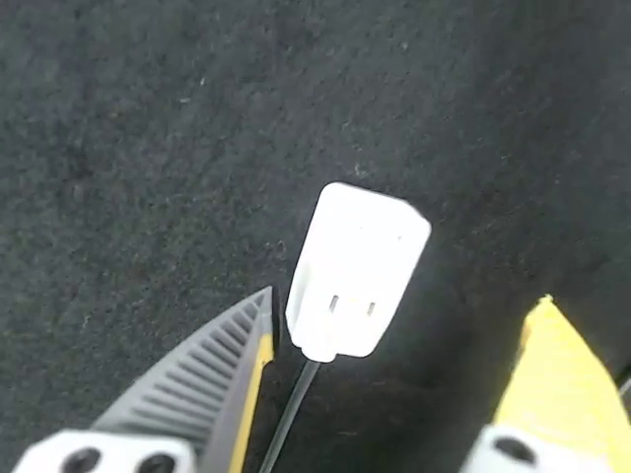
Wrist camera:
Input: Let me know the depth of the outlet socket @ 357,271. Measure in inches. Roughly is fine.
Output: ~5 inches.
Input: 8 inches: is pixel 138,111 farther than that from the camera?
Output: No.
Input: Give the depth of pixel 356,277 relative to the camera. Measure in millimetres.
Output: ~127 millimetres.
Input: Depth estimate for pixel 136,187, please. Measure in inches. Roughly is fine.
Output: ~5 inches.
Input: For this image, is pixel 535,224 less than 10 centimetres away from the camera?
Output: No.
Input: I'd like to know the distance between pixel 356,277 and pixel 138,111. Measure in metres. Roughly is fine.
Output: ~0.08 metres.
